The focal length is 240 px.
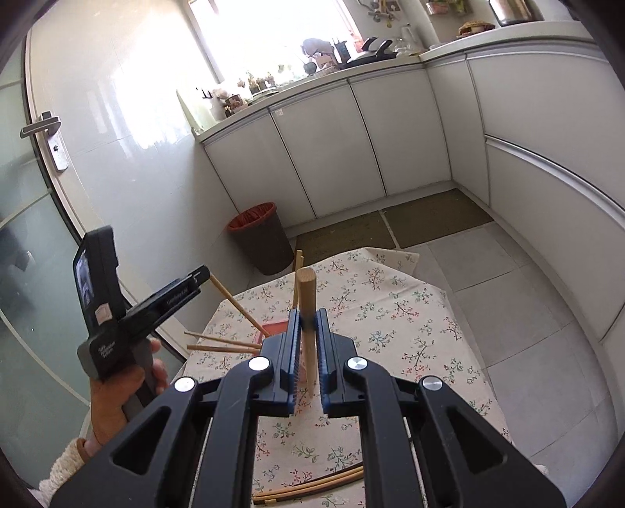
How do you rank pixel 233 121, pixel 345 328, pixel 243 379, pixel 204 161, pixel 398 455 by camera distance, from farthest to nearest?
1. pixel 204 161
2. pixel 233 121
3. pixel 345 328
4. pixel 243 379
5. pixel 398 455

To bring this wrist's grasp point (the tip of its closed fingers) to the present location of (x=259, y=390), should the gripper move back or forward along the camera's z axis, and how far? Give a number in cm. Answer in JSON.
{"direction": "back", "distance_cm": 6.0}

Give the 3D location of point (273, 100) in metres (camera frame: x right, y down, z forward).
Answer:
(-0.163, -0.745, 0.952)

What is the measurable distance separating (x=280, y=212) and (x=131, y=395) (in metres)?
1.247

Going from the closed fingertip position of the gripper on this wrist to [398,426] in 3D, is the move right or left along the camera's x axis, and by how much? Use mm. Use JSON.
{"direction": "right", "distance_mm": 23}

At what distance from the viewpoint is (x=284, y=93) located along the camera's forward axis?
3.056 ft

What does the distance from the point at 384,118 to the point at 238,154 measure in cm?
75.7

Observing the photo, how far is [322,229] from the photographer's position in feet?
4.548

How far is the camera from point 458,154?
0.938 m

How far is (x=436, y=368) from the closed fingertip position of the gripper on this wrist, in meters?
0.309

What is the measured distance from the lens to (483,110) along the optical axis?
0.564 m

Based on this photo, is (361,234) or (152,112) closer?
(152,112)

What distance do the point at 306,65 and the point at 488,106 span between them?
127.8 cm

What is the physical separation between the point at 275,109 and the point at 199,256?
0.765 m

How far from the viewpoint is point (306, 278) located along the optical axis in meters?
0.106

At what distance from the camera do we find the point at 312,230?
1.399m

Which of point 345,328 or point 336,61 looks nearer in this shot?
point 345,328

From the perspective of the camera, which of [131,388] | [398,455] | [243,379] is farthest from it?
[131,388]

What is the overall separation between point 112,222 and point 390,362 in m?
0.798

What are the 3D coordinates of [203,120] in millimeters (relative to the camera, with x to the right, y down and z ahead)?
(-586, -770, 1100)

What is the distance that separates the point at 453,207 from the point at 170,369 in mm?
1351

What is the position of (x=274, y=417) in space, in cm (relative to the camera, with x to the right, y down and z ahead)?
(-5.9, 27.8, 35.1)

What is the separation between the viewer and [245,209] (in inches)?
51.96

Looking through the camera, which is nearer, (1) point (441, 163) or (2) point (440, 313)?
(2) point (440, 313)

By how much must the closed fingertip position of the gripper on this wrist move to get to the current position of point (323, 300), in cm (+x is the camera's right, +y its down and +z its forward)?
(3.3, 6.0, 41.3)

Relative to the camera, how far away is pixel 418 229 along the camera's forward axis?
104.3 centimetres

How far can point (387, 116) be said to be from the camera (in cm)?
97.2
